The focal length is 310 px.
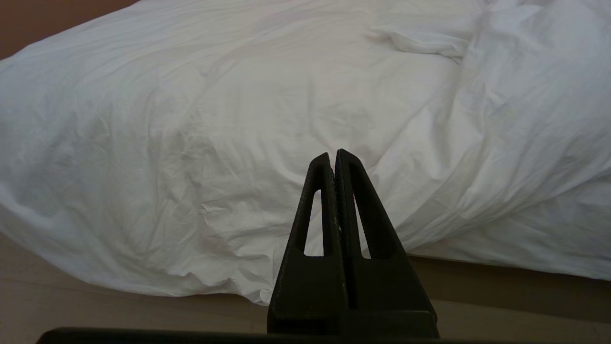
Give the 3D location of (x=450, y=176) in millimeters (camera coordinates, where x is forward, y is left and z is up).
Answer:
(420, -192, -1)

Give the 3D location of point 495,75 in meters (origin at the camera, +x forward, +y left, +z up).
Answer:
(0.434, -0.261, 0.139)

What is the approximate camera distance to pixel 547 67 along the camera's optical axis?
424 mm

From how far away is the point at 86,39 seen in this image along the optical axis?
27.28 inches

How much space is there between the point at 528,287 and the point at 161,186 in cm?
95.2

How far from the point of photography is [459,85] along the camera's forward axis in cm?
43.9

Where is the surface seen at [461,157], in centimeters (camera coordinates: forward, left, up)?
(41.9, -20.6, 2.4)

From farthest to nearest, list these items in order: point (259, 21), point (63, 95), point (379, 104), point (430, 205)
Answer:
point (259, 21) > point (63, 95) > point (379, 104) > point (430, 205)

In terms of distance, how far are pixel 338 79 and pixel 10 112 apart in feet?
2.024

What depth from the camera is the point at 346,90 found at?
512mm

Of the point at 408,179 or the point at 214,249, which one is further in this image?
the point at 214,249

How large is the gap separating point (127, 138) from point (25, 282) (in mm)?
792

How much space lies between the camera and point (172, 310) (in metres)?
0.859

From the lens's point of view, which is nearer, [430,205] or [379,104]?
[430,205]

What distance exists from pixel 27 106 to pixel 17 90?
1.76 inches

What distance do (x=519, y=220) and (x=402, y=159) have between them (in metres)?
0.262

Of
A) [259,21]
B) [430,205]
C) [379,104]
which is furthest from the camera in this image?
[259,21]

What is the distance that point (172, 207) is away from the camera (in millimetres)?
530

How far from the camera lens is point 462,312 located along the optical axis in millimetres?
824

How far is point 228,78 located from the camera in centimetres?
55.0

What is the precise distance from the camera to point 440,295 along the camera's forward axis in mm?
851

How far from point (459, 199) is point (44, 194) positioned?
0.755m
